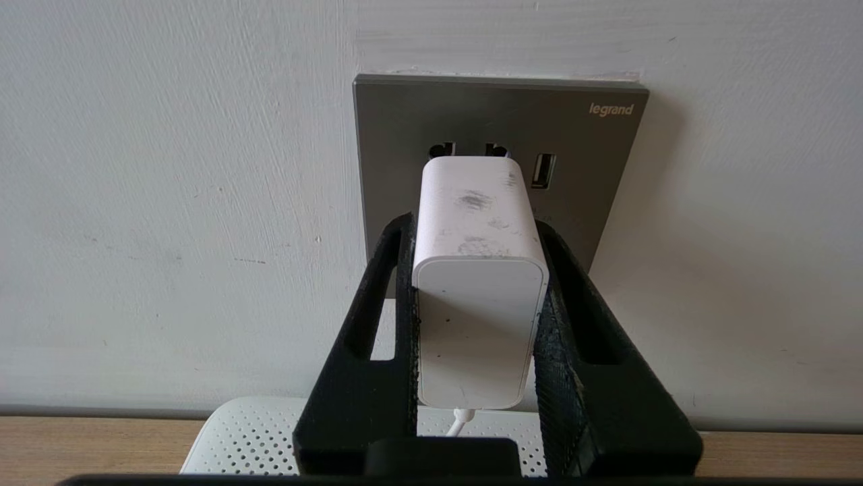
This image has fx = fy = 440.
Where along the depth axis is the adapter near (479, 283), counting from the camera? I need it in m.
0.100 metres
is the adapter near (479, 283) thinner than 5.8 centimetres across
yes
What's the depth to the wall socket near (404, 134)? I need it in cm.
13.3 centimetres
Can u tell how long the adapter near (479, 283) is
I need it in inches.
2.8 inches
